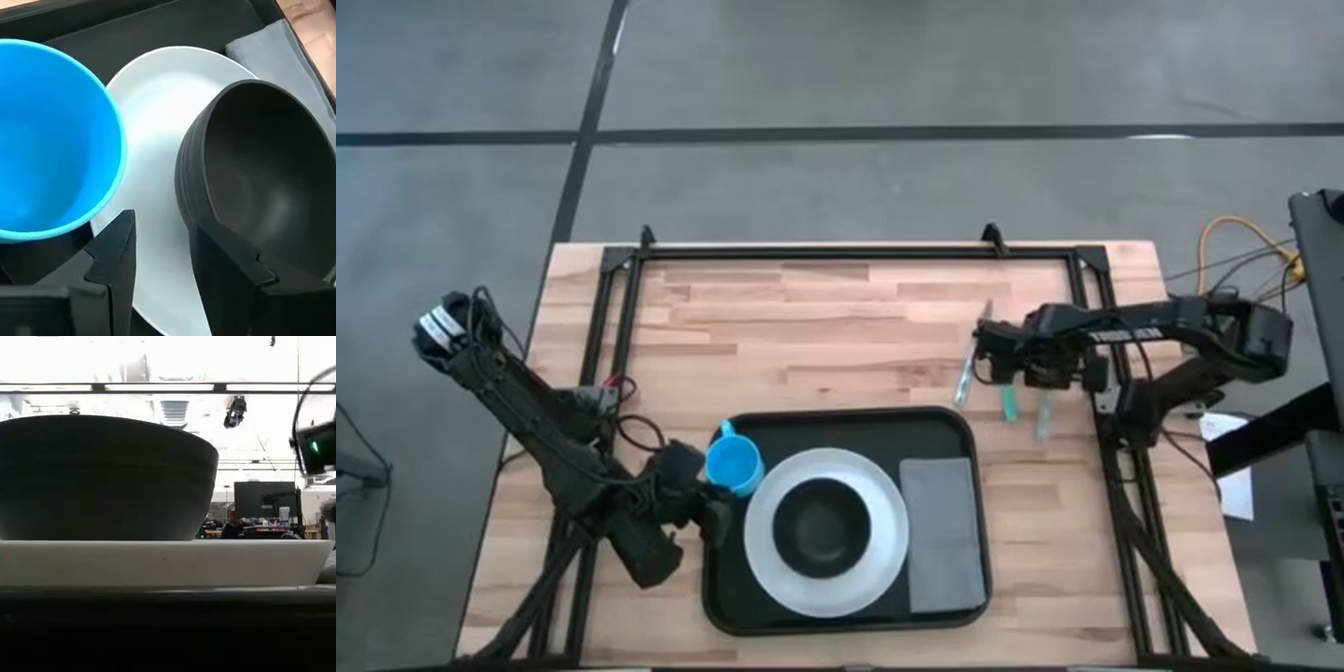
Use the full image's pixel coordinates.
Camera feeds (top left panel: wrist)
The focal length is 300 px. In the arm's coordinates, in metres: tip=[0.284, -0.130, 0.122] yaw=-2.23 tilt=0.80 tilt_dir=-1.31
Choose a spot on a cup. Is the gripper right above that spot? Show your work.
Cup: at (13, 140)
Spot straight below the gripper: (62, 235)
Offset right in the image ≈ -0.038 m
Offset up in the image ≈ 0.057 m
Image right, in the arm's axes = (cos(yaw), sin(yaw)) = (cos(-2.23), sin(-2.23)) = (-0.612, -0.790)
Image up, in the arm's axes = (-sin(yaw), cos(yaw)) = (0.790, -0.612)
Move = offset right × image right + offset up × image up = -0.038 × (-0.612, -0.790) + 0.057 × (0.790, -0.612) = (0.068, -0.005) m
Target = tip + move = (0.284, -0.130) + (0.068, -0.005) = (0.352, -0.135) m
Length of the move = √(0.068² + (-0.005)²) = 0.068 m
Lined up (within 0.02 m)? 0.068 ≥ 0.02, so no
